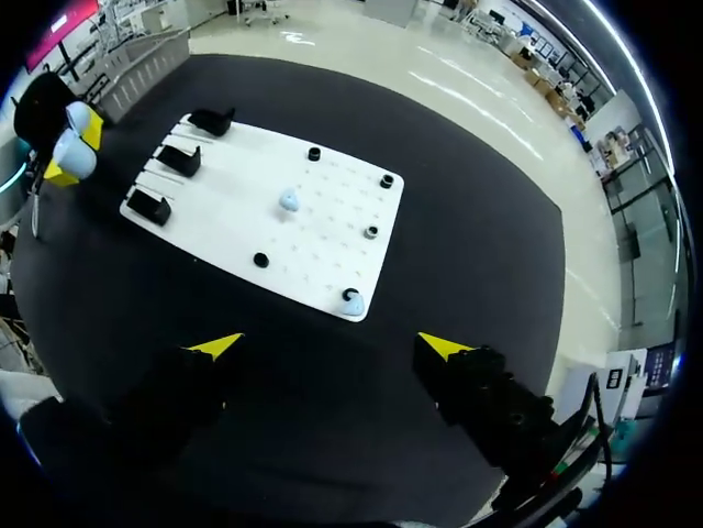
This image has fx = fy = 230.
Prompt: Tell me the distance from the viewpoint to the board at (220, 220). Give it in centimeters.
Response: 19.5 centimeters

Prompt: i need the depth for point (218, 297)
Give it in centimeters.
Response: 18.2 centimeters

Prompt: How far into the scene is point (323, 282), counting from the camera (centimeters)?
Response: 19.8 centimeters

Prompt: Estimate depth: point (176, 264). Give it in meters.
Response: 0.181 meters

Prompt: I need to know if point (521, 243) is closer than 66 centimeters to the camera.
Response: yes

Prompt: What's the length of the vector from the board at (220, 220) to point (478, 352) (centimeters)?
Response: 21.7 centimeters

